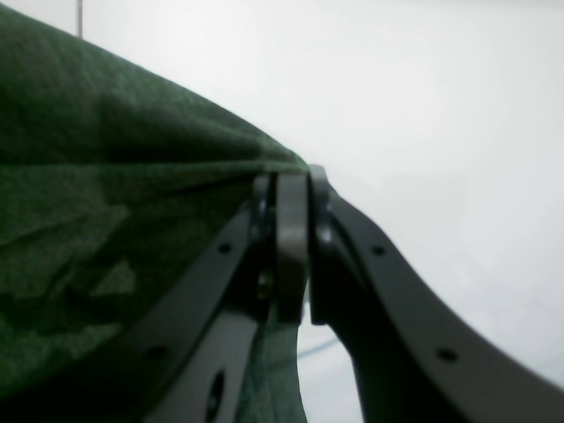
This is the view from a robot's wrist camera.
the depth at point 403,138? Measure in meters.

Estimated at 0.18 meters.

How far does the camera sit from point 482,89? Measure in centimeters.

About 18 centimeters.

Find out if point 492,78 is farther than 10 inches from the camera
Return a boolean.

False

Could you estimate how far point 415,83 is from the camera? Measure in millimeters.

Its depth is about 169 millimeters.

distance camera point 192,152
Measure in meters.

I'd say 0.13 meters.

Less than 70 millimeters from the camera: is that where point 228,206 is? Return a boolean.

False

